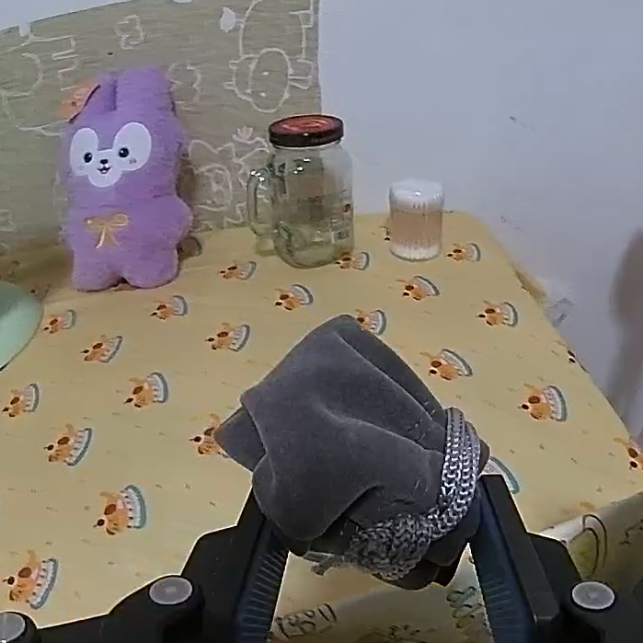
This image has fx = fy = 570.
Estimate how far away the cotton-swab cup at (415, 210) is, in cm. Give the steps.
True size ≈ 8.3 cm
Endpoints: (412, 260), (417, 180)
Size in the image = √((417 − 412)² + (260 − 180)²) = 80 px
Depth = focal length × true size ÷ size in the image = 570 × 8.3 ÷ 80 = 59.1 cm
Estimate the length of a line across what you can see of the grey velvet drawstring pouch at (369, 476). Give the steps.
True size ≈ 5.2 cm
Endpoints: (262, 378), (459, 559)
Size in the image = √((459 − 262)² + (559 − 378)²) = 268 px
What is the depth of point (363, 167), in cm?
63.1
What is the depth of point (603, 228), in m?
0.745
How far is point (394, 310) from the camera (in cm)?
49.5
